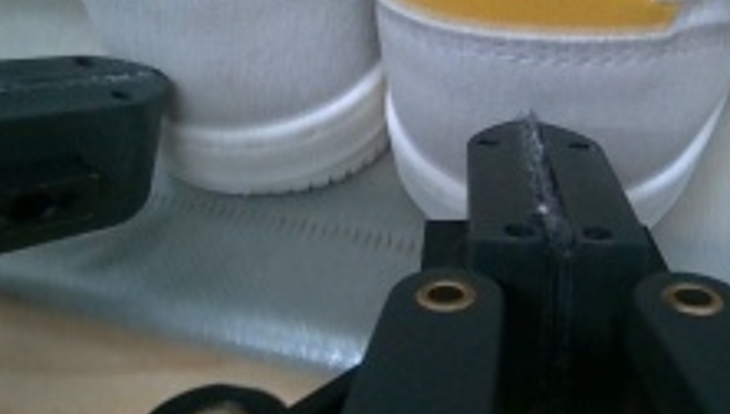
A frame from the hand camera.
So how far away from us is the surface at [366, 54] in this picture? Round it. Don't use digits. Thirteen centimetres.
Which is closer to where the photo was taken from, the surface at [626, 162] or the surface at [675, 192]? The surface at [626, 162].
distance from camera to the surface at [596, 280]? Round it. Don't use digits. Seven centimetres.
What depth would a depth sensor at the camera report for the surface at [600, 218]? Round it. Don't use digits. Eight centimetres.
